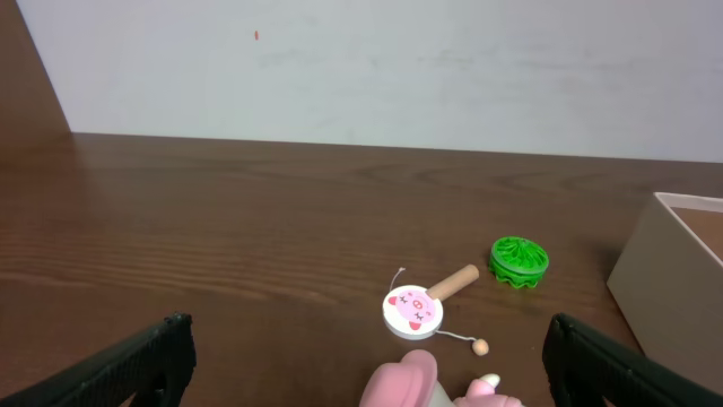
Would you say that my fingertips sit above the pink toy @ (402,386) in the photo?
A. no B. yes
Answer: B. yes
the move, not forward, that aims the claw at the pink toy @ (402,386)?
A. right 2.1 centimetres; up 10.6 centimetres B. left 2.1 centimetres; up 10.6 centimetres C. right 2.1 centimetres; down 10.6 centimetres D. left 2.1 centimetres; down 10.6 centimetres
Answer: C. right 2.1 centimetres; down 10.6 centimetres
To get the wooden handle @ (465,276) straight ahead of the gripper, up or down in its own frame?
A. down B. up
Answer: A. down
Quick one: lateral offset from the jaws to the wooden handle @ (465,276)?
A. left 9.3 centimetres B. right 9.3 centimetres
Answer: B. right 9.3 centimetres
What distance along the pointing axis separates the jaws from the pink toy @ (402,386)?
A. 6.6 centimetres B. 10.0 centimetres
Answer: A. 6.6 centimetres
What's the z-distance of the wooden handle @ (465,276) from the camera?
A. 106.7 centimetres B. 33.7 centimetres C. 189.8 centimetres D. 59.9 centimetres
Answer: B. 33.7 centimetres
